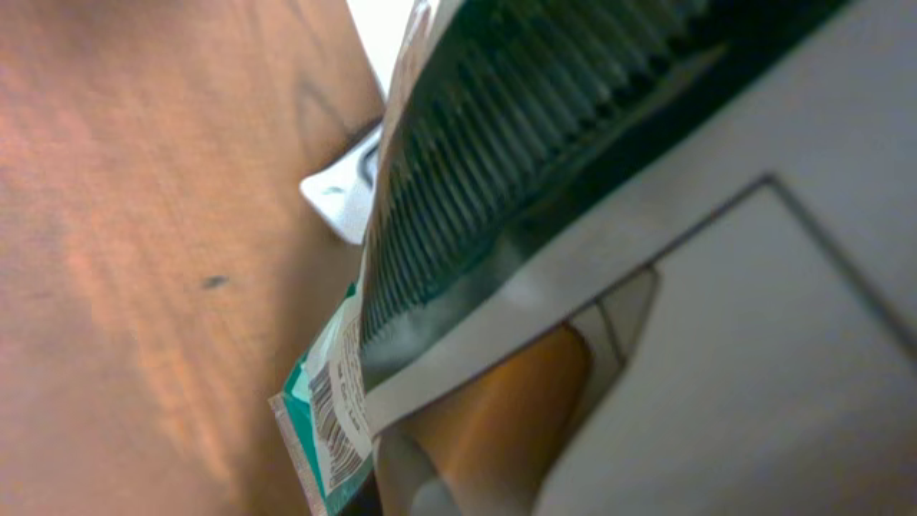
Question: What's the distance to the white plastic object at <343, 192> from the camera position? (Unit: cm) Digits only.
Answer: 43.5

